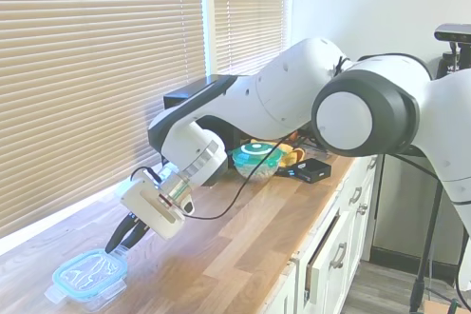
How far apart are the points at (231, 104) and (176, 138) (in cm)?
15.6
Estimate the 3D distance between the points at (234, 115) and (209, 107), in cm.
5.0
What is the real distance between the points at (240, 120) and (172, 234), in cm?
38.6
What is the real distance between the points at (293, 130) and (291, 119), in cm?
3.1
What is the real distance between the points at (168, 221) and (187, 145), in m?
0.223
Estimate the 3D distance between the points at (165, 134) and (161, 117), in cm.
3.5
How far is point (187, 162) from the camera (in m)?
0.743
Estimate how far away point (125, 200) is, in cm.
77.2
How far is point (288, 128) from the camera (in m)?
0.593
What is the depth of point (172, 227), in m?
0.893
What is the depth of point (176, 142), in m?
0.727
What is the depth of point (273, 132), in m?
0.607
